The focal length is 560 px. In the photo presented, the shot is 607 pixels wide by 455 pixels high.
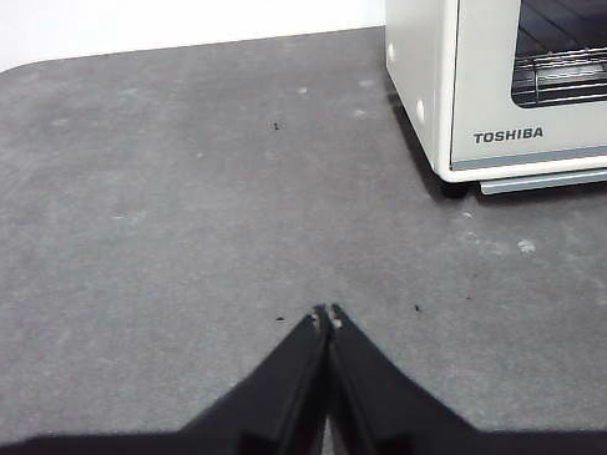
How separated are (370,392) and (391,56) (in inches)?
16.83

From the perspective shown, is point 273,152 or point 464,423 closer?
point 464,423

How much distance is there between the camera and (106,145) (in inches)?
19.51

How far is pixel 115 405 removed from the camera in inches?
10.50

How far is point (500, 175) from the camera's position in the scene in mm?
343

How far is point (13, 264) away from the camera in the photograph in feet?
1.20

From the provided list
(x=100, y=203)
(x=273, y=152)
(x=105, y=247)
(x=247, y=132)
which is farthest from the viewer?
(x=247, y=132)

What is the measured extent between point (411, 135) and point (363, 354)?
1.222 feet

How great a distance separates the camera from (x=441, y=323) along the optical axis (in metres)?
0.28

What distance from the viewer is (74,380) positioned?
0.28m

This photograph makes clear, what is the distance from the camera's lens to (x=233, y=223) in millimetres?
377

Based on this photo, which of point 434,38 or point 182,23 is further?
point 182,23

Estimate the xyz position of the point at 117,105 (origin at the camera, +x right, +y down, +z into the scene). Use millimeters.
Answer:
(-186, -123, 572)

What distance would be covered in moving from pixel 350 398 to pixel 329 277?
234mm

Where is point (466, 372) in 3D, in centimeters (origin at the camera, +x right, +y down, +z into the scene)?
(7.5, 6.6, 25.9)

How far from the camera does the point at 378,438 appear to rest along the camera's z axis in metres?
0.07

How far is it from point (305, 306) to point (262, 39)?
48.9 centimetres

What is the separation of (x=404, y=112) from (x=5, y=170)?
13.29 inches

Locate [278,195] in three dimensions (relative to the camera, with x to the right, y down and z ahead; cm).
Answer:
(-1.8, -2.3, 40.1)

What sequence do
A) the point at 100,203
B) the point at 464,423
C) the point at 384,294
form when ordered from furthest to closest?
the point at 100,203
the point at 384,294
the point at 464,423

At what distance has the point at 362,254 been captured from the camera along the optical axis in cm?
33.5

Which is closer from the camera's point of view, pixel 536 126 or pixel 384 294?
pixel 384 294

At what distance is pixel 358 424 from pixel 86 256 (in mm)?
317
